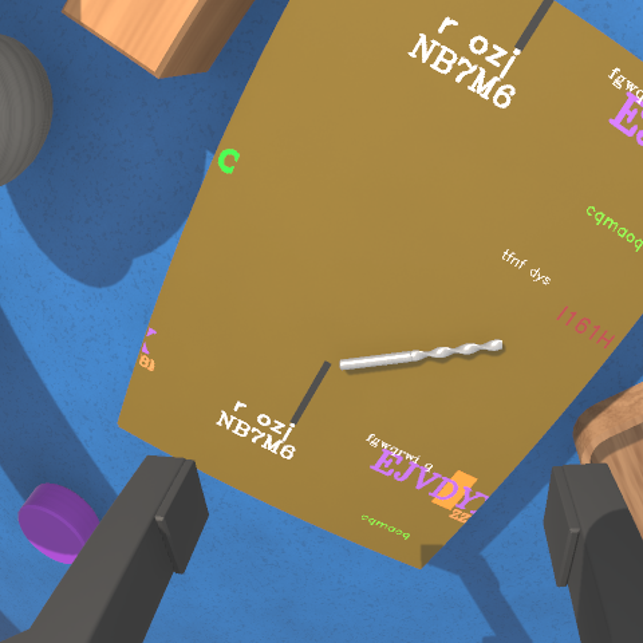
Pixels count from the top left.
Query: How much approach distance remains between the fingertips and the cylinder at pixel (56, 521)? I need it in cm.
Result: About 10.2 centimeters
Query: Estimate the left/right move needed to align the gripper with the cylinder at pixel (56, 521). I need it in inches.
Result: Left by 6.9 inches
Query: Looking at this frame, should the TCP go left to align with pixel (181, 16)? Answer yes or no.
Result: Yes
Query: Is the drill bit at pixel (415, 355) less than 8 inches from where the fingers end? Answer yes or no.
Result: Yes
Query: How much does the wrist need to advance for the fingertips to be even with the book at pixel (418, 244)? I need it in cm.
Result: About 8.3 centimeters
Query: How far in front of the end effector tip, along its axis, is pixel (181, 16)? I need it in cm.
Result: About 7.2 centimeters
